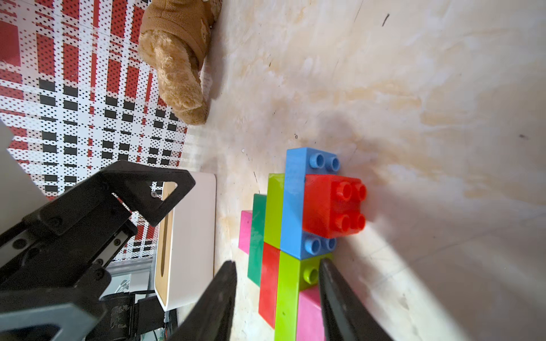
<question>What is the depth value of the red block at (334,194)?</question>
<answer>0.106 m</answer>
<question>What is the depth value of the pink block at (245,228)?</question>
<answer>0.168 m</answer>
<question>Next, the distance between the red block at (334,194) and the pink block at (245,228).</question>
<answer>0.092 m</answer>
